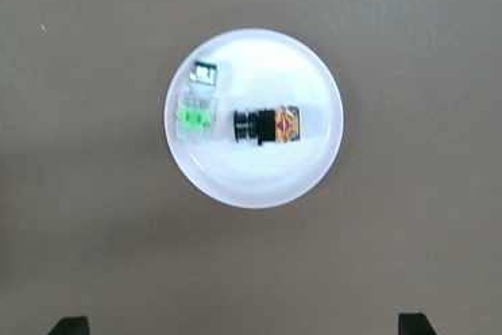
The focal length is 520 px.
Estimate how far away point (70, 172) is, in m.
0.571
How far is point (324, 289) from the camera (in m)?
0.578
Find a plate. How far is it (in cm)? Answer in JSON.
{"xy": [267, 70], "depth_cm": 54.5}
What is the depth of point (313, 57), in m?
0.530
